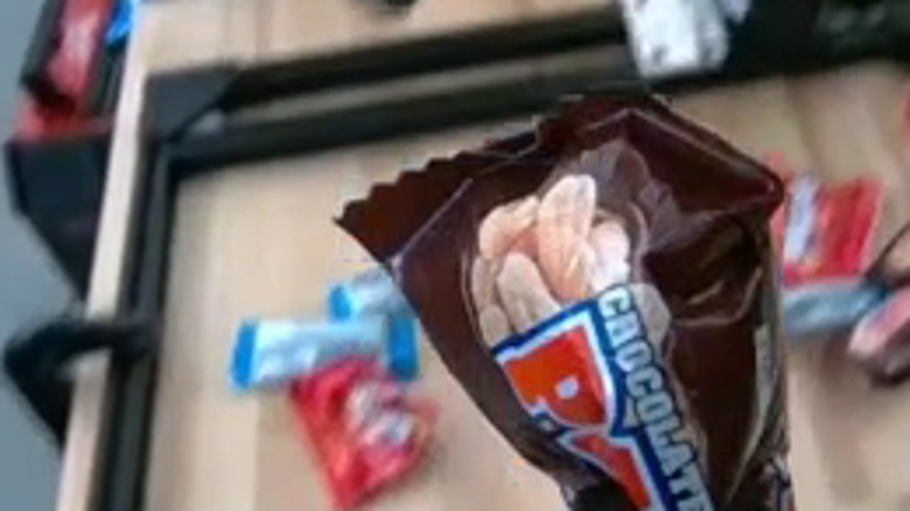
To widen the gap between the packet at <572, 243> and the red candy at <369, 425>, which way in the picture should the packet at <572, 243> be slid, right or left?

Right

If both were the same real size, which would look smaller in the photo: the packet at <572, 243> or the red candy at <369, 425>?

The red candy

If you slide a sheet of paper up over the printed photo from its bottom edge, which of the packet at <572, 243> or the red candy at <369, 425> gets hidden first?

The red candy

Suppose the lens is sharp at the distance of the packet at <572, 243>. Is the red candy at <369, 425> blurry from being in front of the focus or behind the focus?

Behind the focus

Split the photo with one vertical cut so the red candy at <369, 425> and the packet at <572, 243> land in different parts: is the packet at <572, 243> in the right or left part?

Right

